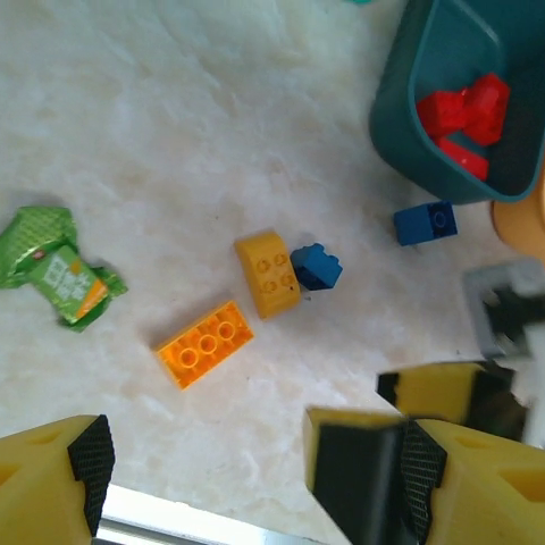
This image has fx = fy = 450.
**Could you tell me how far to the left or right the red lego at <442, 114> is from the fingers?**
Probably 0.164 m to the right.

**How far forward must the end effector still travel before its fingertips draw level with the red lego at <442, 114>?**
Close to 0.351 m.

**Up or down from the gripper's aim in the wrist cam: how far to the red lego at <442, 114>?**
Approximately 0.028 m up.

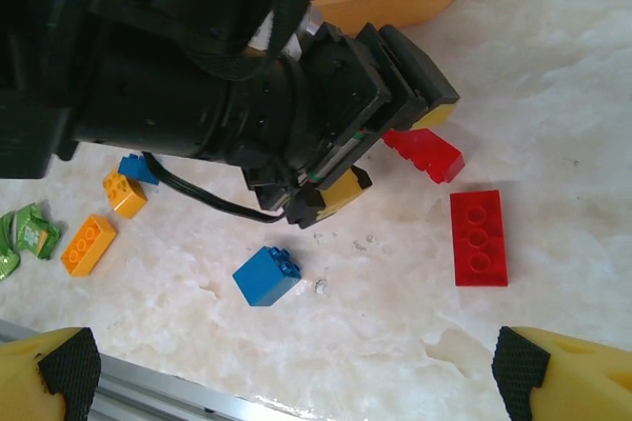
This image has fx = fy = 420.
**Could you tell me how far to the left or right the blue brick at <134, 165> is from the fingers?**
Probably 0.166 m to the left.

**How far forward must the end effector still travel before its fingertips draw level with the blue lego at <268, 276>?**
Close to 0.198 m.

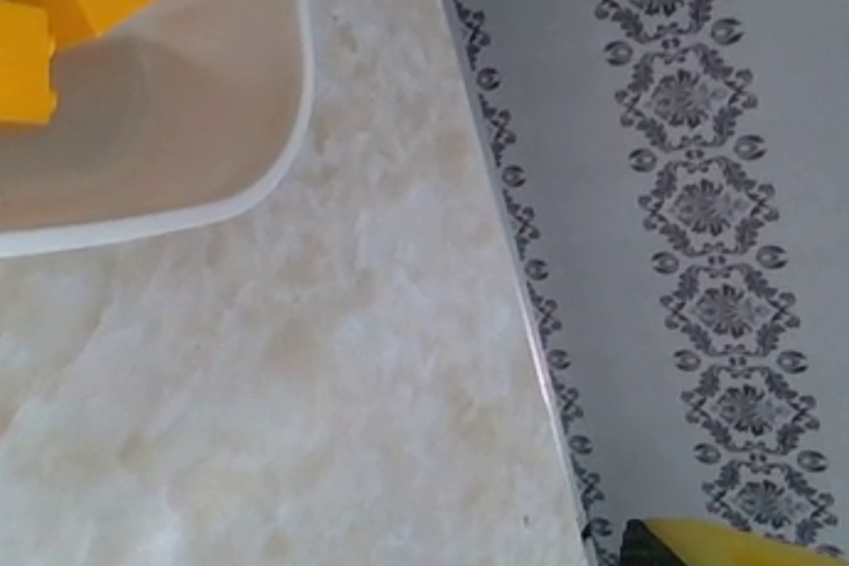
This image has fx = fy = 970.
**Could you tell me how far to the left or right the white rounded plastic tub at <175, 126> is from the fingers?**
Probably 0.039 m to the left.

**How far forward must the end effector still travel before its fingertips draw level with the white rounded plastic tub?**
Close to 0.224 m.

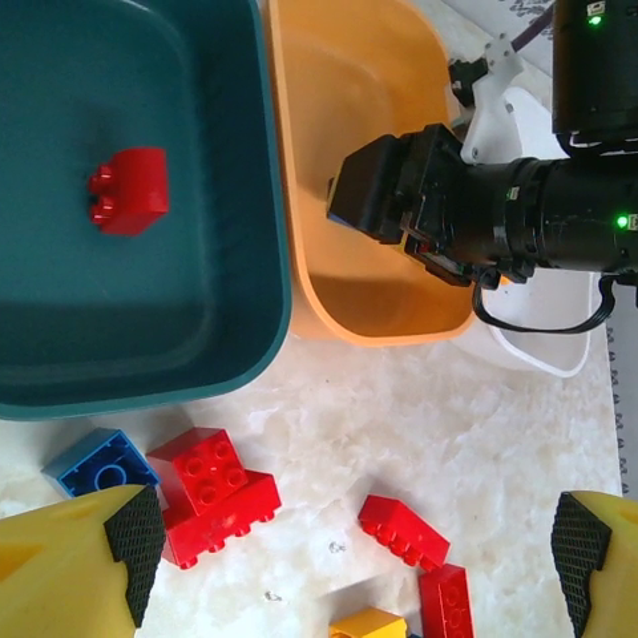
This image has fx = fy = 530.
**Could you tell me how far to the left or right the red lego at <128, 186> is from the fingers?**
Probably 0.110 m to the left.

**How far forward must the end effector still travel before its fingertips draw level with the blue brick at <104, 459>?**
Close to 0.112 m.

